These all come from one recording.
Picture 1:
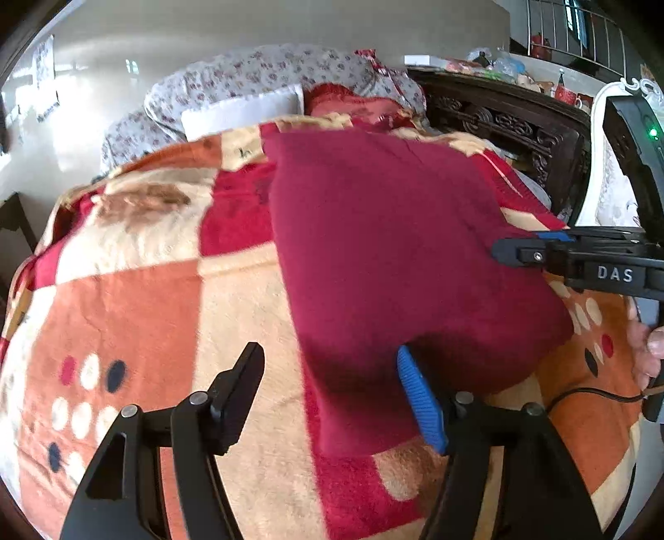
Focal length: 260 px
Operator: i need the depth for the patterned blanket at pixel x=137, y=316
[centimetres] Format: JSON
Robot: {"estimate_cm": 19.2}
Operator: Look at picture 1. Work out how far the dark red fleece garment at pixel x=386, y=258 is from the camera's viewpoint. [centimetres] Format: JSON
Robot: {"estimate_cm": 14.2}
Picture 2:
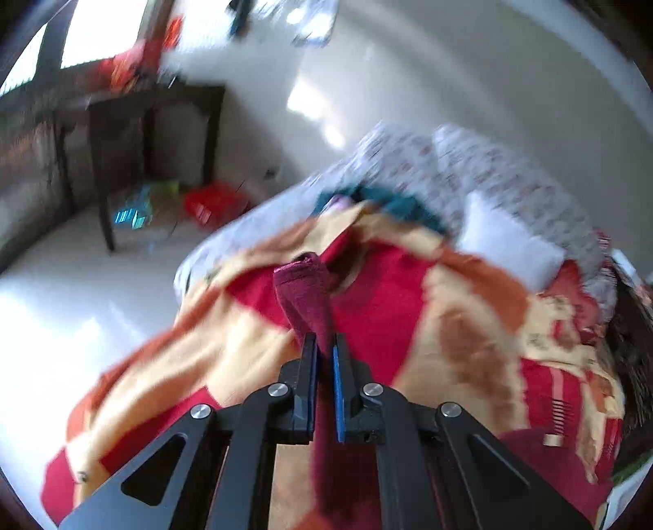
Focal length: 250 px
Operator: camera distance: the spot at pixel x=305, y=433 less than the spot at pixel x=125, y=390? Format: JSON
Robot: {"estimate": true}
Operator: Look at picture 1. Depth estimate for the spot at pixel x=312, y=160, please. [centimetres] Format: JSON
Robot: {"estimate_cm": 17.6}
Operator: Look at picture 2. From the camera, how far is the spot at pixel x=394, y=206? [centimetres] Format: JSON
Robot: {"estimate_cm": 62.7}
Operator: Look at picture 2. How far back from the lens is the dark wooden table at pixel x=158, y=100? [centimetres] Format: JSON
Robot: {"estimate_cm": 79.3}
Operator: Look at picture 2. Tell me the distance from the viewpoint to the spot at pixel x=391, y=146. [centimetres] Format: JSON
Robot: {"estimate_cm": 71.8}
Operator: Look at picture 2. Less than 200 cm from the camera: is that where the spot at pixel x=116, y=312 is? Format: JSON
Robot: {"estimate": true}
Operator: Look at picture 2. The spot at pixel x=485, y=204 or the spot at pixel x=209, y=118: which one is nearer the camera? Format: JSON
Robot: {"estimate": "spot at pixel x=485, y=204"}
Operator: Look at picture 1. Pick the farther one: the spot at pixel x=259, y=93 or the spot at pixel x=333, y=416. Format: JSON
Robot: {"estimate": "spot at pixel x=259, y=93"}
